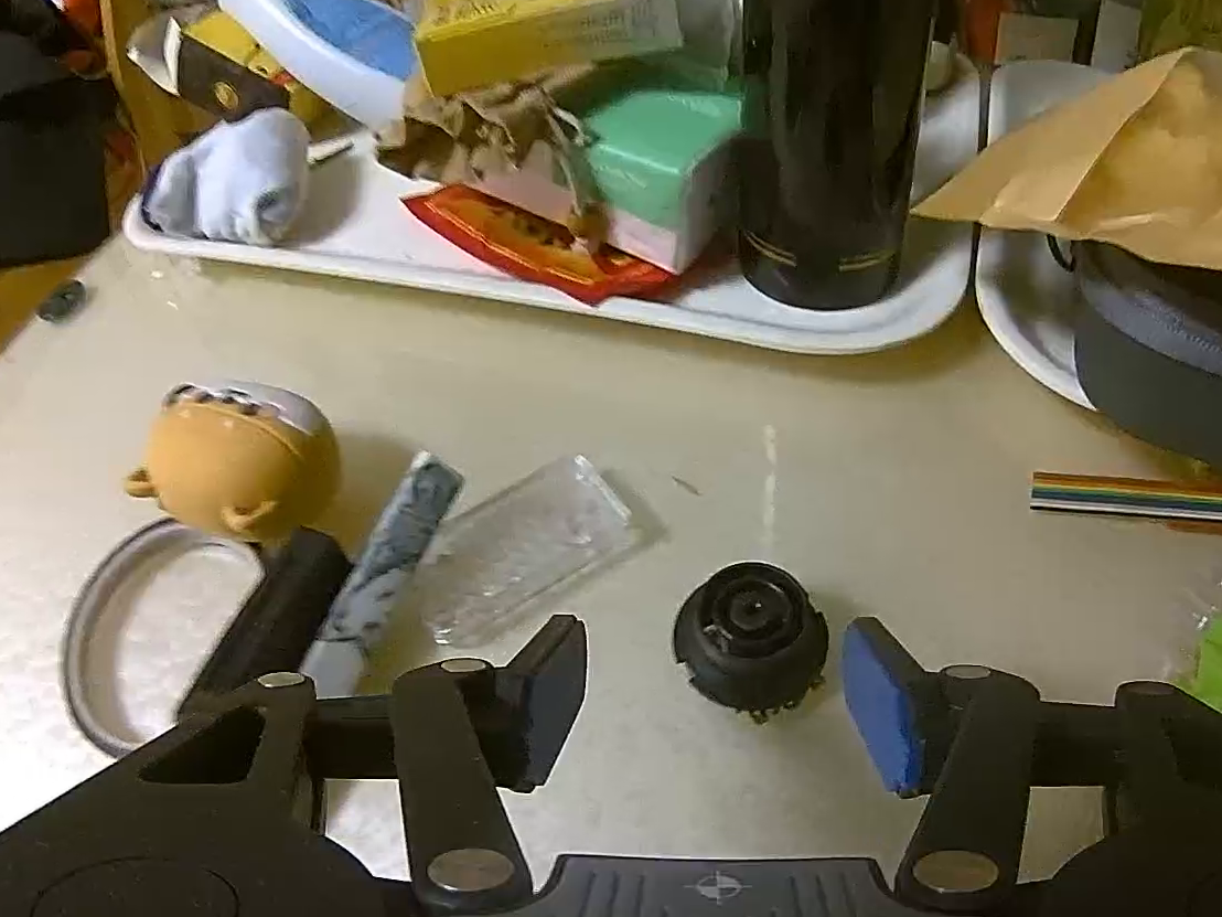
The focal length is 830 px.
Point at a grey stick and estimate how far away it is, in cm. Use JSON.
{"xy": [390, 554], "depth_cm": 21.7}
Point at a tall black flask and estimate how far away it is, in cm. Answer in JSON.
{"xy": [843, 2], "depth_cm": 22.3}
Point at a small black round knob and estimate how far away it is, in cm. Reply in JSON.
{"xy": [751, 639], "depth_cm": 20.0}
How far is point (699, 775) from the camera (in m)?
0.198
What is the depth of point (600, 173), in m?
0.287
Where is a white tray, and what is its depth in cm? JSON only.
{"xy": [550, 295], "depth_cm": 29.0}
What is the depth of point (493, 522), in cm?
24.2
